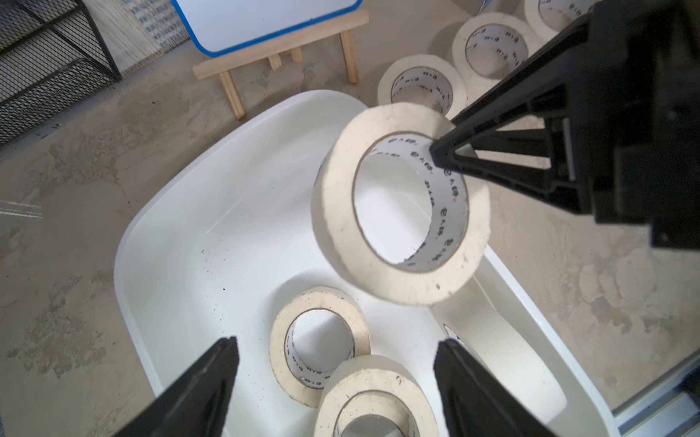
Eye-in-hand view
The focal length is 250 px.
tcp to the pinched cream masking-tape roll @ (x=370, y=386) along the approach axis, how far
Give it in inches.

about 3 in

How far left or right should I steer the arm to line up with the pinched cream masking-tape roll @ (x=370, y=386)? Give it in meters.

0.03 m to the right

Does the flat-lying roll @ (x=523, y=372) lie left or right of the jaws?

right

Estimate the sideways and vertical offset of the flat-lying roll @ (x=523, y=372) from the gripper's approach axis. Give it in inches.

6 in to the right and 4 in down

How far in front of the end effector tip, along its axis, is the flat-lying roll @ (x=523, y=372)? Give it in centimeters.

about 6 cm

